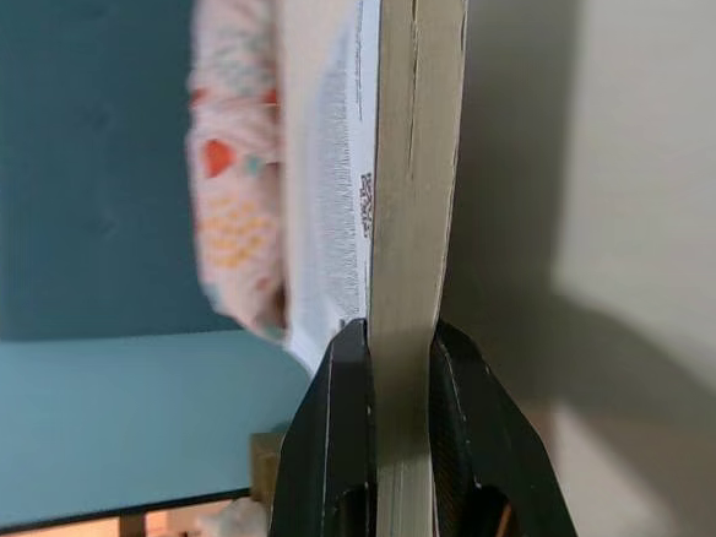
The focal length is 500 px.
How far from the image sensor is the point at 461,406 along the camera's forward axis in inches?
2.90

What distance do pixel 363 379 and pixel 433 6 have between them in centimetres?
5.9

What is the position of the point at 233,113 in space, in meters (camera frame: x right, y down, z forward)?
(-0.183, -0.229, 0.728)

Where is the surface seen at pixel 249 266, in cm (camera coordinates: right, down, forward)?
(-15.4, -0.3, 70.3)

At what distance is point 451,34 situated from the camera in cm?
7.8

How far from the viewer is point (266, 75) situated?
723 millimetres

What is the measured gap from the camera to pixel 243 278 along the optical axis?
70.4cm

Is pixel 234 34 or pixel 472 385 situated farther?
pixel 234 34

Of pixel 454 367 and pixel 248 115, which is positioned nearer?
pixel 454 367

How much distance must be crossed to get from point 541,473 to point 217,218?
0.701 metres

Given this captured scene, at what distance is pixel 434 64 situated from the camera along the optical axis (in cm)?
7.8

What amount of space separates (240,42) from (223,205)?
0.250 meters

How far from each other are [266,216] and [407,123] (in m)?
0.644

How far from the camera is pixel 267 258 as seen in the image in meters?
0.705

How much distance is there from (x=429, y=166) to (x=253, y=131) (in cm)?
68.1

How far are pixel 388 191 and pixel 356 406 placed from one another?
0.034m

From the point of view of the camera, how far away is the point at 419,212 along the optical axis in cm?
8.2

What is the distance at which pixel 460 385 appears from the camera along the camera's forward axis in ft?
0.252

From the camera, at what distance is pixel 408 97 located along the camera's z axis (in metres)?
0.078

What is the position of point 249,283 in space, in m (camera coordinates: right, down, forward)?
(-0.154, 0.021, 0.703)

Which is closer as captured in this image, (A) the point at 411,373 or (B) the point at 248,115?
(A) the point at 411,373
